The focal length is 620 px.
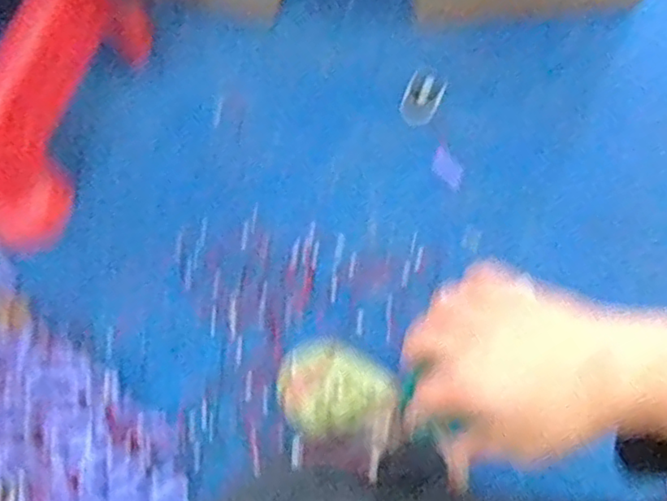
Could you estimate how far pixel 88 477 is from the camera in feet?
2.29

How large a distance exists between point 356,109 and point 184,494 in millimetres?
562

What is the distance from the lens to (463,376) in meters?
0.31

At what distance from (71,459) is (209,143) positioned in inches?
17.97

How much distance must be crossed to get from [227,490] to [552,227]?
1.840 ft

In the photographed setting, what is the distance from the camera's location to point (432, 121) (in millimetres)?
879

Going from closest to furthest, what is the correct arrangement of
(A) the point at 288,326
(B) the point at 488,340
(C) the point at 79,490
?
(B) the point at 488,340 → (C) the point at 79,490 → (A) the point at 288,326

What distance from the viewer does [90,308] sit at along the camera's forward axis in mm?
804

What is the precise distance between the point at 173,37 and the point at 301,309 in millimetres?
464

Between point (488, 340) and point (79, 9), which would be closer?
point (488, 340)

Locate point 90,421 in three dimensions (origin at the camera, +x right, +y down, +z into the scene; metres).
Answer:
(-0.285, 0.201, 0.730)

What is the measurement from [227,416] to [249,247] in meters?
0.22

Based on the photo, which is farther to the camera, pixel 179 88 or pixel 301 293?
pixel 179 88

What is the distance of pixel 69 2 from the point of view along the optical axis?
80.3 centimetres

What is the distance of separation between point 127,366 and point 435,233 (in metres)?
0.43

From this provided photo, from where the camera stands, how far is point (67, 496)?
68.6 cm

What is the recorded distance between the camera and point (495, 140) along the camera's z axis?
0.91 metres

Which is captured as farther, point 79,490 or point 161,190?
point 161,190

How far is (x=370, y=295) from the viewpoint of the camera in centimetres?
80.7

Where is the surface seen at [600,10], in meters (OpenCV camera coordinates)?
(0.396, -0.354, 0.921)

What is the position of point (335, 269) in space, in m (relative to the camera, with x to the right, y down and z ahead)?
(0.002, 0.025, 0.824)

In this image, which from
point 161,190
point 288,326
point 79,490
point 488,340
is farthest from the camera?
point 161,190

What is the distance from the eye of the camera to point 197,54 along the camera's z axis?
95.6 cm
